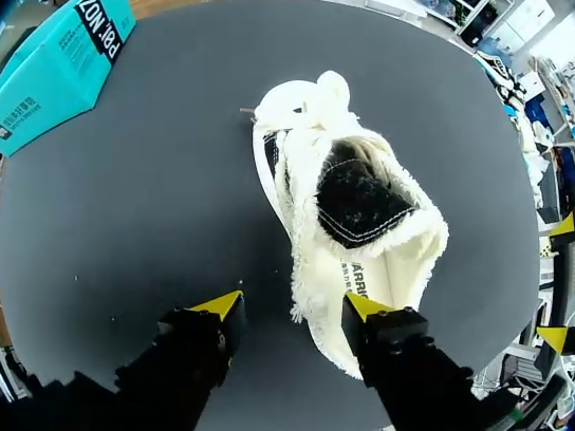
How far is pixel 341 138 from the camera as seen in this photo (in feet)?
0.39

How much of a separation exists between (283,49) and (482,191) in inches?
13.42

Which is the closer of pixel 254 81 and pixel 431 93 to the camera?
pixel 254 81

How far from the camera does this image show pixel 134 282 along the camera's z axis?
0.17 meters

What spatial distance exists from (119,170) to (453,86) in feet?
1.70

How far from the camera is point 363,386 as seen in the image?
0.569ft

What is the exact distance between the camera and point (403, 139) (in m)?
0.22

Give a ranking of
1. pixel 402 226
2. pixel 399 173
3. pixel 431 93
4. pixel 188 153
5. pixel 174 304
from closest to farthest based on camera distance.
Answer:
pixel 402 226 < pixel 399 173 < pixel 174 304 < pixel 188 153 < pixel 431 93

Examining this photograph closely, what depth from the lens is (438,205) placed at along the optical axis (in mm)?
215

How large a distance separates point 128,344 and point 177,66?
33.2 centimetres

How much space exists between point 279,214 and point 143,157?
0.15 metres

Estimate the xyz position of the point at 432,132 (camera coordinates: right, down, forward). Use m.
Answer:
(0.190, -0.109, 0.233)

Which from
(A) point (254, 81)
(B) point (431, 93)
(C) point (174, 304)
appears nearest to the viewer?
(C) point (174, 304)

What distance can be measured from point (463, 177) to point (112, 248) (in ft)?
1.39

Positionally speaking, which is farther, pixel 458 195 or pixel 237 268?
pixel 458 195

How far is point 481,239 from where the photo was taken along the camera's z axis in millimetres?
216

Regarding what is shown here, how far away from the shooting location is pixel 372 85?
235 mm

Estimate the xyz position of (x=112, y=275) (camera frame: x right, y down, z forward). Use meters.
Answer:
(-0.178, 0.060, 0.169)

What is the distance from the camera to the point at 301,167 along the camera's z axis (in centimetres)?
10.5

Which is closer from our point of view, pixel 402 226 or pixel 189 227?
pixel 402 226

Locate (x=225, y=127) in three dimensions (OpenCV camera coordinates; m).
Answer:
(-0.062, -0.088, 0.205)

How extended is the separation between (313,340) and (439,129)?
0.985 feet

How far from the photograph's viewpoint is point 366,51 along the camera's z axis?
9.81 inches
